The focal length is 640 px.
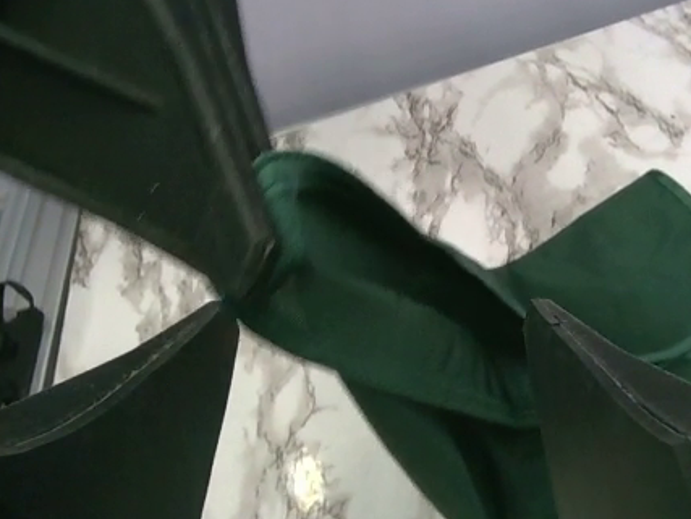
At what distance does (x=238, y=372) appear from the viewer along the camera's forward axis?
0.481 m

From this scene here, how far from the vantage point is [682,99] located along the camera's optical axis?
0.503 meters

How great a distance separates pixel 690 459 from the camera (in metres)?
0.063

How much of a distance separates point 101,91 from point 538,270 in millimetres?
379

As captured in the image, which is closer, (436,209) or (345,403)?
(345,403)

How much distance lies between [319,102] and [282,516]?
1.361 feet

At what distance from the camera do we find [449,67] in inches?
25.47

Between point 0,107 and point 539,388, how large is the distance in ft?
0.411

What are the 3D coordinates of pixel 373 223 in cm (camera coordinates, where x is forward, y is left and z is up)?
(15.5, -0.7, 0.9)

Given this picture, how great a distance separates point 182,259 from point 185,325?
0.019 meters

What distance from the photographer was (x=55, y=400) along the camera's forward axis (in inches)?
3.70

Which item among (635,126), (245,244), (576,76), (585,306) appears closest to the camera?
(245,244)

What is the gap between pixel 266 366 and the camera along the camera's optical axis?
47.8cm

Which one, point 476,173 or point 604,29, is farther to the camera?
point 604,29

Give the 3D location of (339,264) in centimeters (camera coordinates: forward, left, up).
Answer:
(14.0, 0.1, -0.1)

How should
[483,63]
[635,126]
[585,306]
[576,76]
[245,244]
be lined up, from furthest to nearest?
[483,63]
[576,76]
[635,126]
[585,306]
[245,244]

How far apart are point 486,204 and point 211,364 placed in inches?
15.69

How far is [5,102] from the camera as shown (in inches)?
5.16

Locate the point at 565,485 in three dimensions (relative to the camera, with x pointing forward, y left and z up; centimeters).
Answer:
(11.6, -4.1, -4.2)

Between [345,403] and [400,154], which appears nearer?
[345,403]

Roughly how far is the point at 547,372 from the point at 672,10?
584mm

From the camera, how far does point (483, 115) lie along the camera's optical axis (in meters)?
0.563

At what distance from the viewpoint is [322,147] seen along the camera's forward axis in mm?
603
